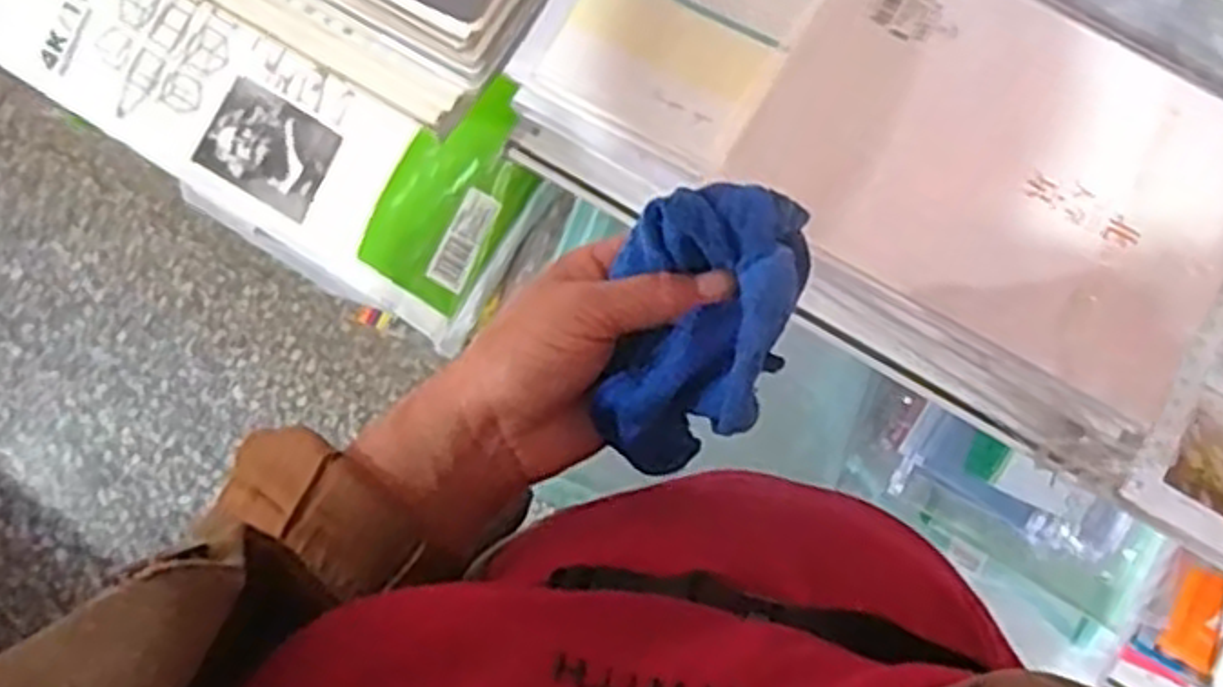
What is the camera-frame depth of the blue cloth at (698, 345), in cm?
43.1
